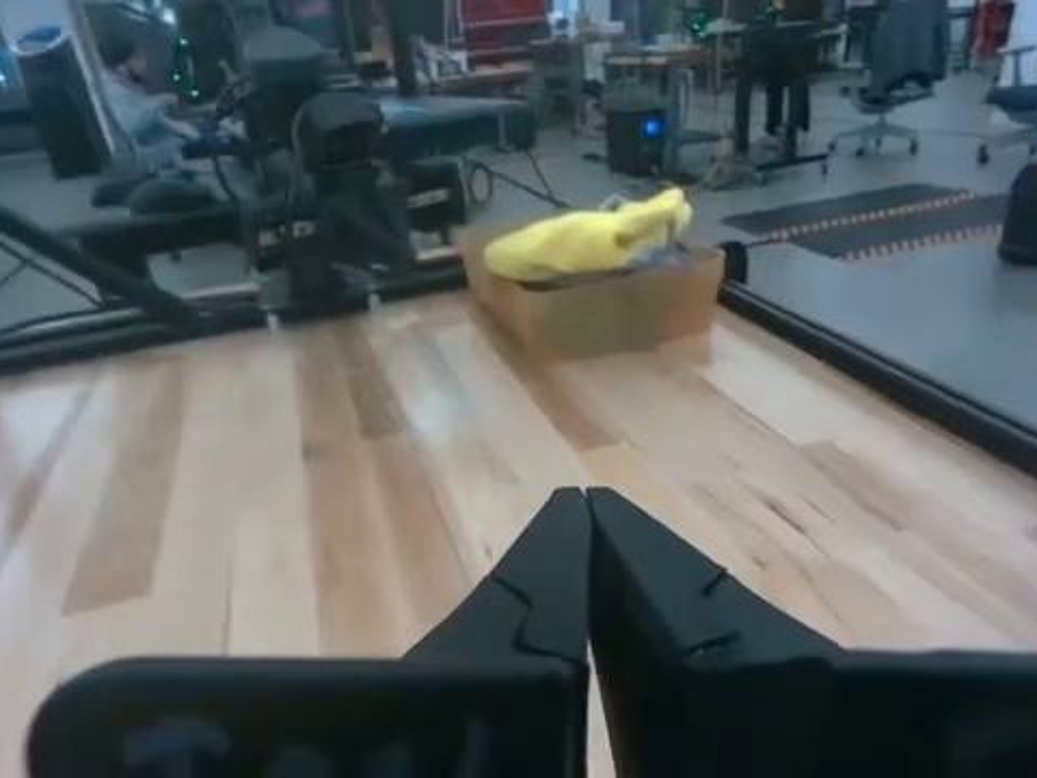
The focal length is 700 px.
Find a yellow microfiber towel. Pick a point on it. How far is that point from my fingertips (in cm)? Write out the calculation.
Where the fingertips would meet: at (582, 511), depth ≈ 10.9 cm
Yellow microfiber towel: at (584, 240), depth ≈ 56.1 cm
Forward = object depth − fingertip depth = 56.1 − 10.9 = 45.2 cm
Right of the fingertips ≈ 4.5 cm
Down from the fingertips ≈ -13.9 cm
Straight-line distance = √(forward² + right² + down²) = √(45.2² + 4.5² + (-13.9)²) = 47.5 cm
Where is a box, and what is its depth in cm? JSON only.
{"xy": [642, 310], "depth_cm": 59.0}
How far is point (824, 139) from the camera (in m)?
4.999
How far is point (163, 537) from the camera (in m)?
0.424
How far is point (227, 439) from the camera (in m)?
0.524
